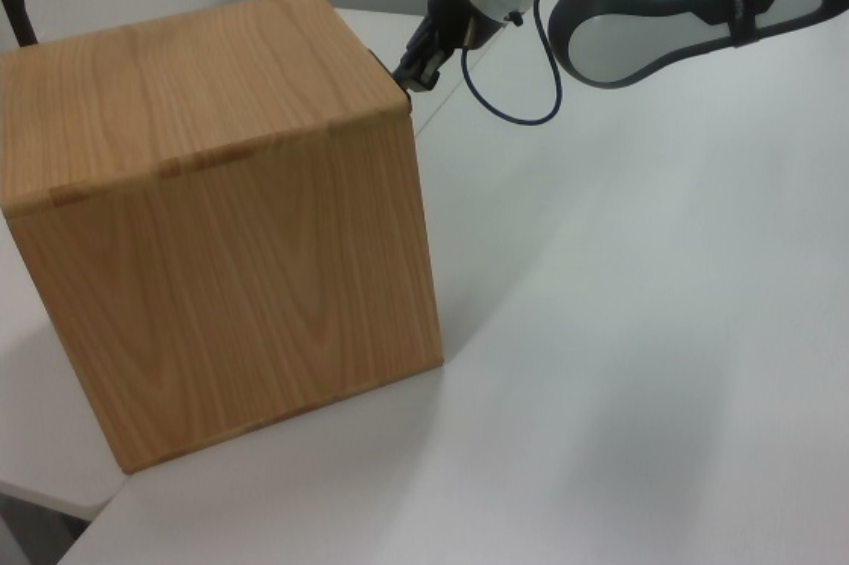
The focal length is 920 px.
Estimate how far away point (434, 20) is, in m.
0.924
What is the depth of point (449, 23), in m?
0.916
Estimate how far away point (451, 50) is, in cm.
93.9
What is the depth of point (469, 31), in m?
0.917
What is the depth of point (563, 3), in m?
0.794
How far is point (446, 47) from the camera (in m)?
0.936
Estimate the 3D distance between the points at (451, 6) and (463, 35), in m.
0.031
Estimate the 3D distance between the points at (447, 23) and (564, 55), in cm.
16.2
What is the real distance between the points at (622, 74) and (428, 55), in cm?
23.1
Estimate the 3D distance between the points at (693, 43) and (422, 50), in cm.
30.3
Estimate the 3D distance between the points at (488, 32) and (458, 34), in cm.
3.1
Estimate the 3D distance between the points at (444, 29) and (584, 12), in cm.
19.1
